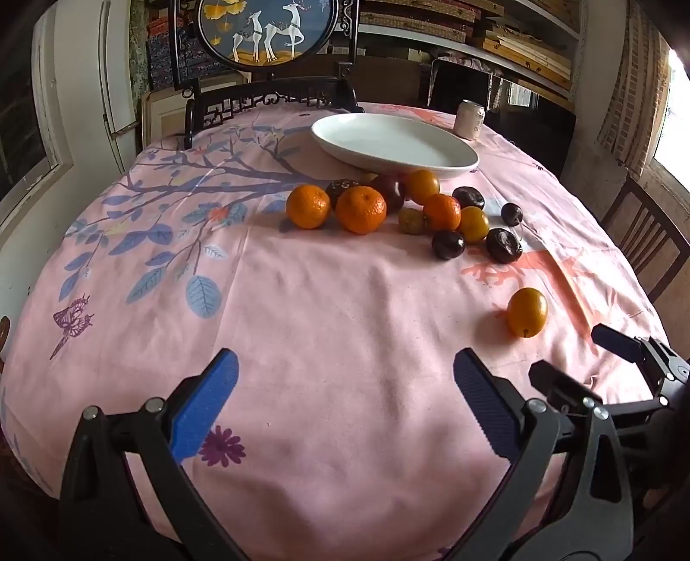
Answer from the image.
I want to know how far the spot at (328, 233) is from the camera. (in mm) 241 mm
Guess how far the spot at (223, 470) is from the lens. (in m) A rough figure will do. 0.10 m
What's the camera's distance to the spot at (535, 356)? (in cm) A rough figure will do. 16 cm
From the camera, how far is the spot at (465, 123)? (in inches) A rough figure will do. 19 in
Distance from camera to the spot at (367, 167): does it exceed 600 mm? No
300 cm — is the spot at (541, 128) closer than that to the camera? Yes
